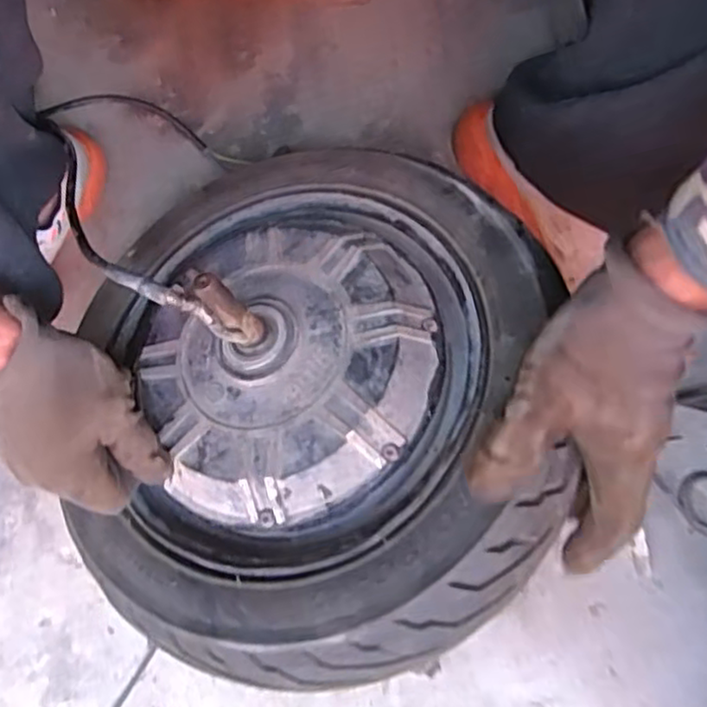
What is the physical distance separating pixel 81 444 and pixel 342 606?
0.162 meters

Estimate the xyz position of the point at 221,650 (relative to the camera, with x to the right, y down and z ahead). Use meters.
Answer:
(-0.075, 0.156, 0.394)

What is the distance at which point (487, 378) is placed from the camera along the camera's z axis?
1.365 feet

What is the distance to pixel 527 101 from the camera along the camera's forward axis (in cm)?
54.5

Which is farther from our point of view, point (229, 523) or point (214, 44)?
point (214, 44)

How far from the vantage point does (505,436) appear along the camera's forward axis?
1.215 feet

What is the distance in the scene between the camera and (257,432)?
1.389 feet

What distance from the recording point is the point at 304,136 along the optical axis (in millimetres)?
661

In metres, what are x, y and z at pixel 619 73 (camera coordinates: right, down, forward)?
(0.166, -0.182, 0.458)

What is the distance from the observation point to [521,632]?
1.948ft

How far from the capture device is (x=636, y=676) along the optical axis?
602 millimetres

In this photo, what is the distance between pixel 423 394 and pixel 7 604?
0.379 meters

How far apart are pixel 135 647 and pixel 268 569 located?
0.216m

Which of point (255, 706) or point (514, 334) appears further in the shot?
point (255, 706)

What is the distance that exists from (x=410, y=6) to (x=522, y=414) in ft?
1.695

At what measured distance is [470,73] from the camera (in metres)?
0.694

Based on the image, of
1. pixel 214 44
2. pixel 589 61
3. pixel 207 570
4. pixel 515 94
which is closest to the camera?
pixel 207 570

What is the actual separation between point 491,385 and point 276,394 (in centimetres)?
12.4

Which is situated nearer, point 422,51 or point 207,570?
point 207,570

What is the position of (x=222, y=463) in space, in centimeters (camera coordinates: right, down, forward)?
(-8.1, 6.3, 42.1)

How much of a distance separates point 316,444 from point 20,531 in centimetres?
30.5

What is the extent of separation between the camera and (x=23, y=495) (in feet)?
1.836

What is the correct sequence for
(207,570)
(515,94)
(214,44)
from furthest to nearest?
(214,44) → (515,94) → (207,570)
